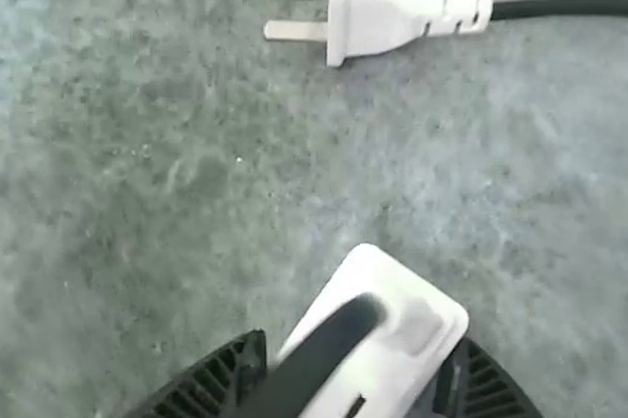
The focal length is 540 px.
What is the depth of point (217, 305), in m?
0.158
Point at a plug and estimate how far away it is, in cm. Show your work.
Position in the image: (375, 14)
Endpoints: (267, 22), (487, 22)
Size in pixels = 487 − 267 = 220 px
True size ≈ 6.3 cm
Distance = focal length × true size / size in pixels = 540 × 6.3 / 220 = 15.5 cm
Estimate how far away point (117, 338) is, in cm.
16.0
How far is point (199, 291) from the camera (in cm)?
15.9
